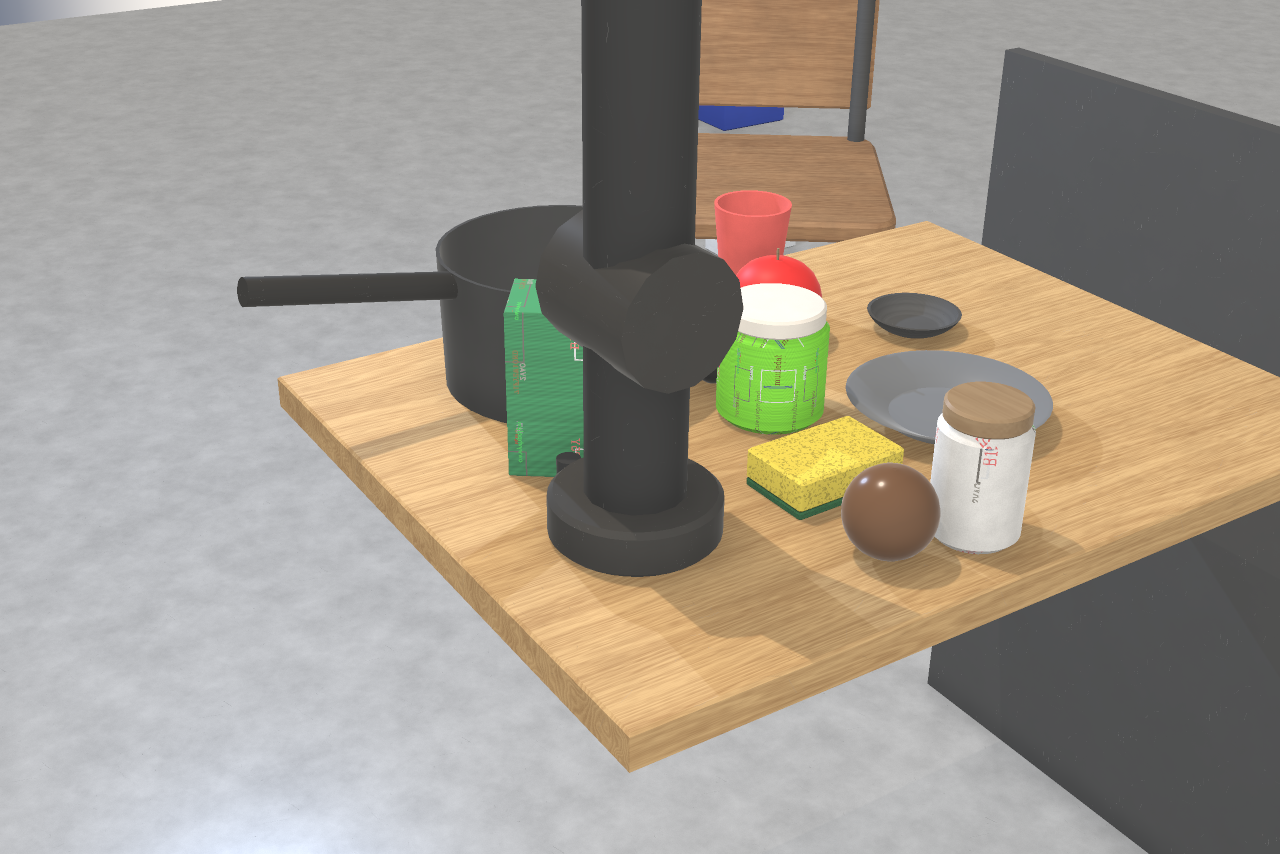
Distance (the jar at <776, 361>, the point at <603, 415>) (meters):
0.22
dist the bowl at <914, 314> to the point at <965, 20> (meters):
4.13
the point at <894, 60> distance from lens (meters):
4.78
distance from the plate at <923, 384> to the point at <490, 262> (meters):
0.38
farthest of the bowl at <914, 314> and the jar at <776, 361>:
bowl
